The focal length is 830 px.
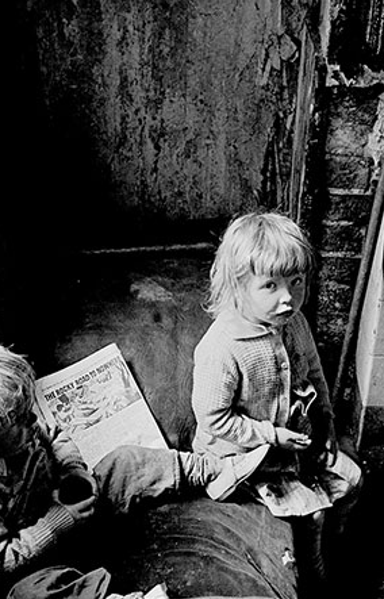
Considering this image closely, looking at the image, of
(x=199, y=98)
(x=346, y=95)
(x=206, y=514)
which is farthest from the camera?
(x=199, y=98)

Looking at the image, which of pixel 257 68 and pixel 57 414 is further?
pixel 257 68

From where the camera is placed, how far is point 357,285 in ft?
7.55

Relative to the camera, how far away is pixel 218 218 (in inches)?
118

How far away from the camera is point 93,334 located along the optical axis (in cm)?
248

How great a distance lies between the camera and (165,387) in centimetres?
229

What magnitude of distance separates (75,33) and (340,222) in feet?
3.34

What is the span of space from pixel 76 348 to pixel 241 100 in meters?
1.00

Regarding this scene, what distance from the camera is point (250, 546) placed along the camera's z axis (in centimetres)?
183

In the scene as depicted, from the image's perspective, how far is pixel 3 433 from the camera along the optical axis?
1.57m

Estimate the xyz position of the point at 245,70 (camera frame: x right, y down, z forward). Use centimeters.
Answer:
(17, -74, 269)

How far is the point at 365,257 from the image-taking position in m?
2.27

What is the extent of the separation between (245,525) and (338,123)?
3.77 feet

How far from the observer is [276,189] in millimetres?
2867

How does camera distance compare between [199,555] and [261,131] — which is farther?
[261,131]

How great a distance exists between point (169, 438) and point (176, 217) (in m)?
1.06

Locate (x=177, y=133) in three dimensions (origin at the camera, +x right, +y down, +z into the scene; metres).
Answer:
(-0.05, -0.56, 2.81)

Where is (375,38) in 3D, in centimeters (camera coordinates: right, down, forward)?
(49, -69, 217)

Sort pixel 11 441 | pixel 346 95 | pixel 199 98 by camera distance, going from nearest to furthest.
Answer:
pixel 11 441 → pixel 346 95 → pixel 199 98

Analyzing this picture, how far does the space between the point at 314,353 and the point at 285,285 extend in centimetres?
39

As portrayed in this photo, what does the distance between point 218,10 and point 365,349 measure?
115 centimetres

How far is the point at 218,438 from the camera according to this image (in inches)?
77.0

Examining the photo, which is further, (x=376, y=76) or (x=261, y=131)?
(x=261, y=131)
